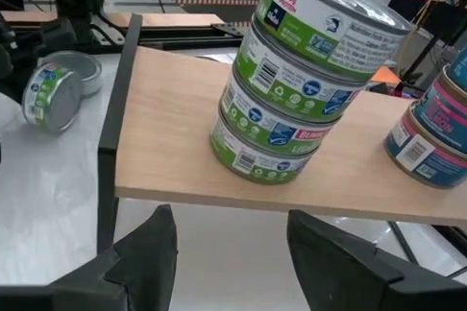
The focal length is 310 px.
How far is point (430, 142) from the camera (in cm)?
26.9
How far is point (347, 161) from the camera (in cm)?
28.7
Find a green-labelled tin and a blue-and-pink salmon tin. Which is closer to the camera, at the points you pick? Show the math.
Green-labelled tin: at (301, 88), depth ~ 17.9 cm
Blue-and-pink salmon tin: at (463, 122), depth ~ 24.7 cm
Comparison: 17.9 < 24.7
Answer: green-labelled tin
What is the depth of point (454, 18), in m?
2.564
